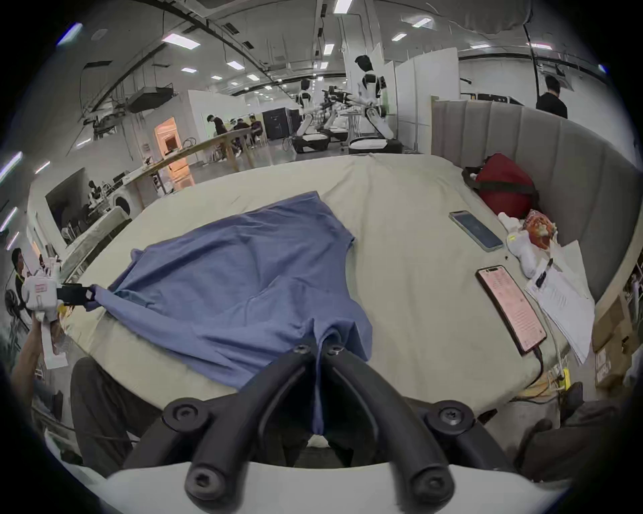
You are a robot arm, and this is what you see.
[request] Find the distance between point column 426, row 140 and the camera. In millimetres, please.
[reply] Roughly 2349 millimetres
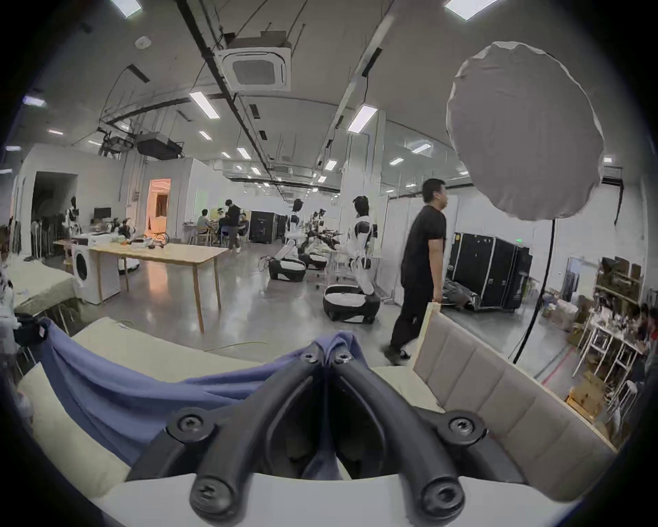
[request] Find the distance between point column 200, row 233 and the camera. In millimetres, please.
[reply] Roughly 5317 millimetres
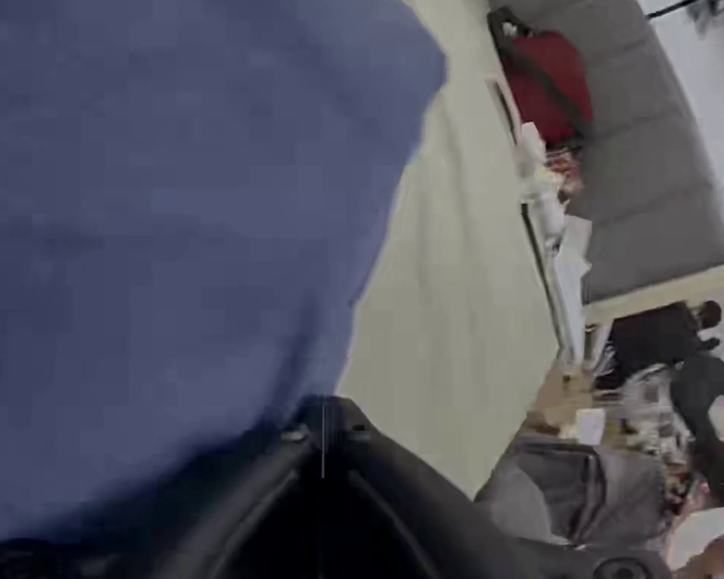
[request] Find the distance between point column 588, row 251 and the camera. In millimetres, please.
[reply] Roughly 818 millimetres
